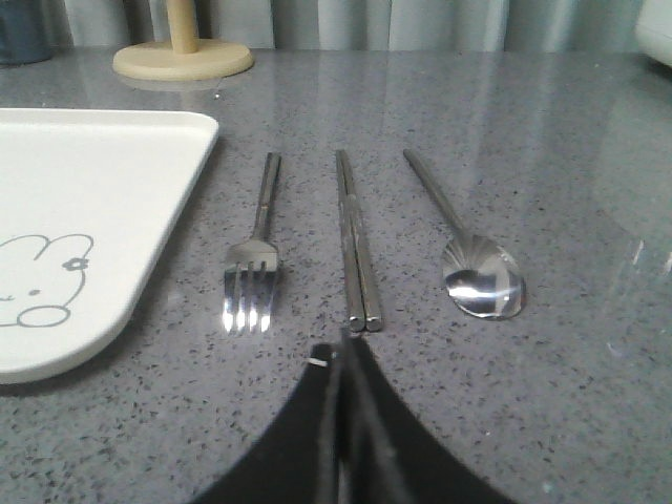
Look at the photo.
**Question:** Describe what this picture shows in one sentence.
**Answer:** A metal fork, a pair of metal chopsticks and a metal spoon lie on a speckled grey surface beside a white tray with a line drawing on it.

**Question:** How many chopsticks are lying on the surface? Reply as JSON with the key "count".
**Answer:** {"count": 2}

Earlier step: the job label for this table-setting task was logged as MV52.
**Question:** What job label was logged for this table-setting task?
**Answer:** MV52

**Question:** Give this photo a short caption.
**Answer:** Metal utensils beside a white tray

**Question:** Out of pixel (667, 402) and the spoon at pixel (466, 258), which is closer in? Answer in a sentence.
**Answer:** The nearer to the camera, of pixel (667, 402) and the spoon at pixel (466, 258), is pixel (667, 402).

